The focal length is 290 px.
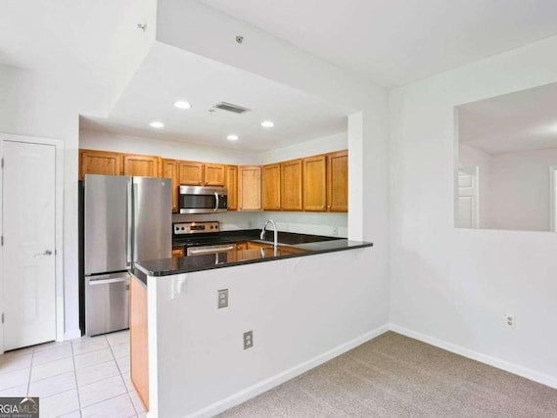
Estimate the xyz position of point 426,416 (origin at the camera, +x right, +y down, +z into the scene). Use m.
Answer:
(1.02, 1.43, 1.99)

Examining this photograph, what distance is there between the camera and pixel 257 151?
5.75 m

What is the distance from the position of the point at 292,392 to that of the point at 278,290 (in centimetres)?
78

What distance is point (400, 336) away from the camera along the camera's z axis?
3.29 meters

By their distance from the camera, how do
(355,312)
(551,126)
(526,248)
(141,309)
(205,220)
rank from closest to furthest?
(141,309) < (526,248) < (355,312) < (551,126) < (205,220)

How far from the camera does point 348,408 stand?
2.09m

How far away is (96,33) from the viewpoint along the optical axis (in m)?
2.52

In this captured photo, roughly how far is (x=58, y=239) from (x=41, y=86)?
1650mm

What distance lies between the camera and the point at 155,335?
1849mm

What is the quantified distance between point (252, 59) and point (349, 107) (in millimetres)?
1234

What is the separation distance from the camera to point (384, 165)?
3441 mm

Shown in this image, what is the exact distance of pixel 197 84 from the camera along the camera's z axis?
2563 millimetres

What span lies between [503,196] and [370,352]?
15.8 ft

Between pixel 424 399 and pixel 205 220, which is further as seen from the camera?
pixel 205 220

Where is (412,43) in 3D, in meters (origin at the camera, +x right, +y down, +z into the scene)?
(1.15, -1.42, 2.48)

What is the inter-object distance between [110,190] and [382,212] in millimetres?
3205

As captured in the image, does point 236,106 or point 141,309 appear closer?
point 141,309

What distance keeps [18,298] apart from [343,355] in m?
3.34

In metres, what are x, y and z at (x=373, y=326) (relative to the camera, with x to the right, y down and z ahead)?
(1.07, 1.32, 3.28)

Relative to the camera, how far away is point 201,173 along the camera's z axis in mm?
4835

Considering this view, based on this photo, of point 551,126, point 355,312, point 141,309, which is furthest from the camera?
point 551,126

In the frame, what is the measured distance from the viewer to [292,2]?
6.59 ft

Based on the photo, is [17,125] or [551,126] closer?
[17,125]
